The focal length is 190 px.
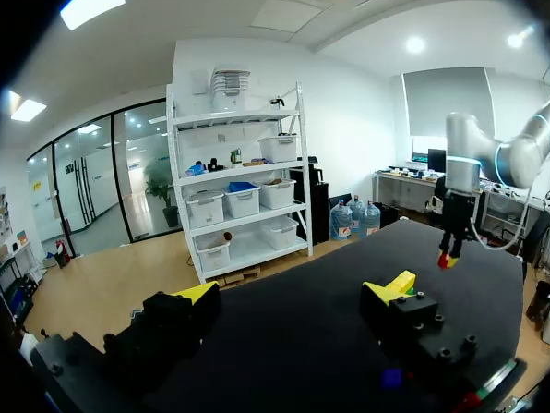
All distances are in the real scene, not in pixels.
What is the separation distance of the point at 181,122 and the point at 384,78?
3287mm

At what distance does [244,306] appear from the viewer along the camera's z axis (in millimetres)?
427

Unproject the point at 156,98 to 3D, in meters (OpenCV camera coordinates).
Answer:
(-1.889, -1.697, 2.285)

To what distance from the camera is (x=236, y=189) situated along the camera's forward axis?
167.8 cm

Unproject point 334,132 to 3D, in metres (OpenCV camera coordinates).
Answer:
(0.766, -0.979, 2.342)

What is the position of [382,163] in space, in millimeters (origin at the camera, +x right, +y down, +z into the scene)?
(1749, -732, 2788)

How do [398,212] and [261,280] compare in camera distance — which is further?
[398,212]

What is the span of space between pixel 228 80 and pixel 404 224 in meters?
1.63

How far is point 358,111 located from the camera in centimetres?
241.6

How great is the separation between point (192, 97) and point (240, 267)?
5.676 ft

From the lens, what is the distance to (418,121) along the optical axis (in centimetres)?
241.9

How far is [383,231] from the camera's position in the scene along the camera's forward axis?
73.3 cm

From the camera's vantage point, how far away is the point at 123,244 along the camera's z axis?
2.62 metres

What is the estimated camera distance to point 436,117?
2081 millimetres

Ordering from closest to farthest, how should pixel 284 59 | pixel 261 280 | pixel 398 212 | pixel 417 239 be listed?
pixel 261 280, pixel 417 239, pixel 284 59, pixel 398 212

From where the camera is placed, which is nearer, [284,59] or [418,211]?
[284,59]

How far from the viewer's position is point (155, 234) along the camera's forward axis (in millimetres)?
2905

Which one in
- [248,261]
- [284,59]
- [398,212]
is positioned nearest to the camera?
[248,261]

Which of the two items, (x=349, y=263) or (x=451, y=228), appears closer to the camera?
(x=451, y=228)

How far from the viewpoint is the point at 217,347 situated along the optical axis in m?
0.30

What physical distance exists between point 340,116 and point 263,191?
5.118 ft

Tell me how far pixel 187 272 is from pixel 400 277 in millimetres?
2041

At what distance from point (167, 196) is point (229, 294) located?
2936mm
